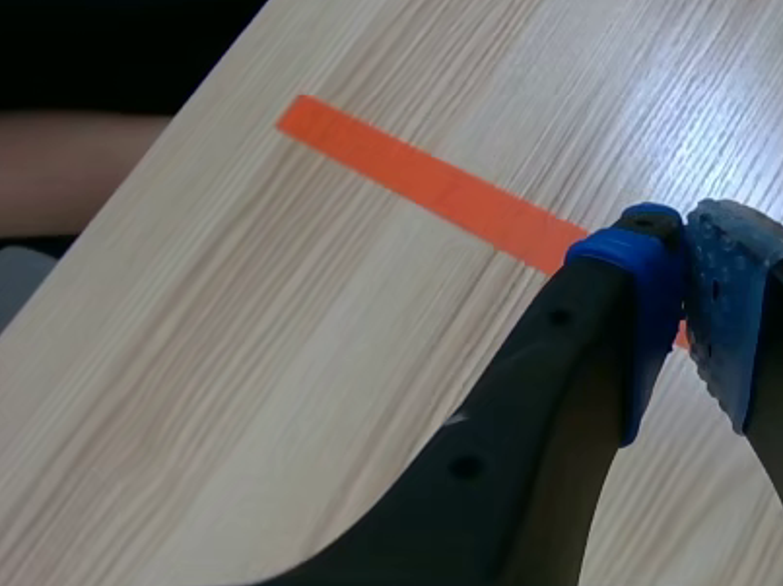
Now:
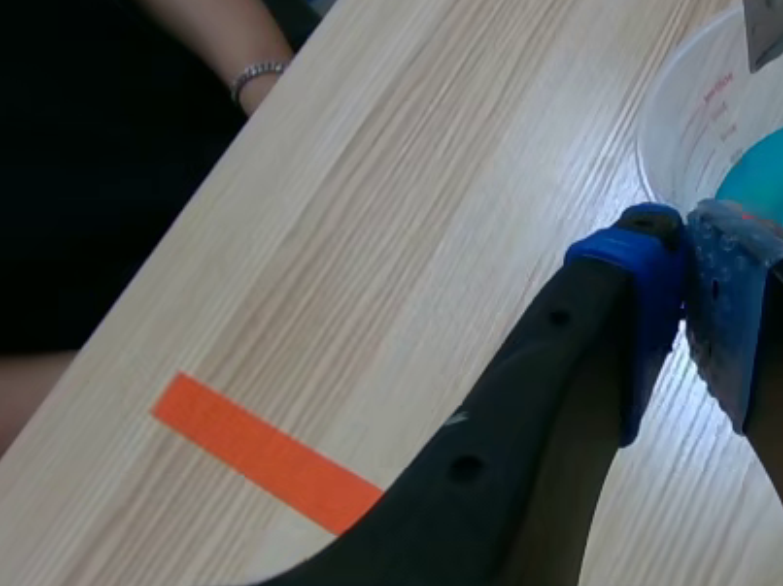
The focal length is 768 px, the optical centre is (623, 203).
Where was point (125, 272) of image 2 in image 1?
[228, 47]
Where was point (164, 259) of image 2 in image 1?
[283, 0]
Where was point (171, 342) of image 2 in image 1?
[293, 69]
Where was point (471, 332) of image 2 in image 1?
[586, 57]
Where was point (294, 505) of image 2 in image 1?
[413, 199]
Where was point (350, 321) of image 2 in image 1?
[467, 49]
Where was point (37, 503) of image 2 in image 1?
[174, 198]
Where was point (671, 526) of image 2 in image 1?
[777, 215]
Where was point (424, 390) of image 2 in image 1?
[539, 105]
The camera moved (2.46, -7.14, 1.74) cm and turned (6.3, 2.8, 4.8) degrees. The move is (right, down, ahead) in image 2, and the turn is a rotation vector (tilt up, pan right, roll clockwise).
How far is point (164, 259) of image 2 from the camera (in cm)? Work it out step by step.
Same point in image 1: (283, 0)
Lens distortion: small
Without the rotation = (283, 0) rotated by (-6.3, -2.8, -4.8) degrees = (232, 115)
Disparity in y = 115 - 259 = -144 px
Pixels from centre = 115 - 203 = -88 px
Depth = (focal length * move down - pixels from centre * move ahead) / disparity = (768 * (-7.14) - (-88) * 1.74) / (-144) = (-5483.52 - (-153.12)) / (-144) = -5330.4 / (-144) = 37.0 cm
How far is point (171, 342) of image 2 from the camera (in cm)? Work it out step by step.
Same point in image 1: (293, 69)
Lens distortion: small
Without the rotation = (293, 69) rotated by (-6.3, -2.8, -4.8) degrees = (245, 182)
Disparity in y = 182 - 342 = -160 px
Pixels from centre = 182 - 203 = -21 px
Depth = (focal length * move down - pixels from centre * move ahead) / disparity = (768 * (-7.14) - (-21) * 1.74) / (-160) = (-5483.52 - (-36.54)) / (-160) = -5446.98 / (-160) = 34.0 cm
